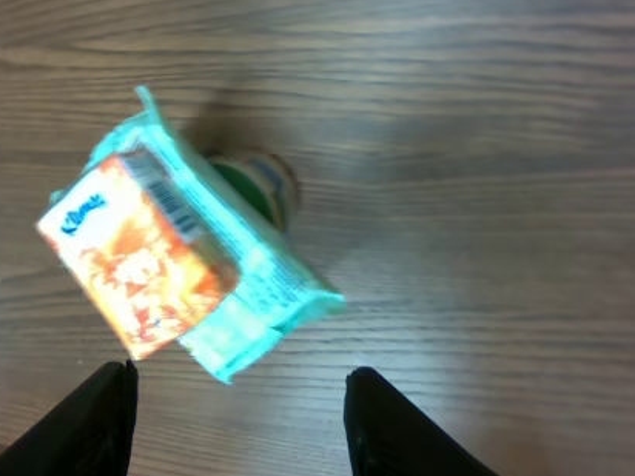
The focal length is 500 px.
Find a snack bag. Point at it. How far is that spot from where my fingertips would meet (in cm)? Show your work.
Where the fingertips would meet: at (242, 391), depth ~ 9.5 cm
Snack bag: at (267, 294), depth ~ 21.7 cm
Forward = object depth - fingertip depth = 21.7 - 9.5 = 12.2 cm
Right of the fingertips ~ 1.1 cm
Down from the fingertips ~ 0.3 cm
Total distance = sqrt(forward**2 + right**2 + down**2) = sqrt(12.2**2 + 1.1**2 + 0.3**2) = 12.3 cm
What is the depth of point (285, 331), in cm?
22.3
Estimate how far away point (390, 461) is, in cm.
6.9
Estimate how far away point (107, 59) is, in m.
0.327
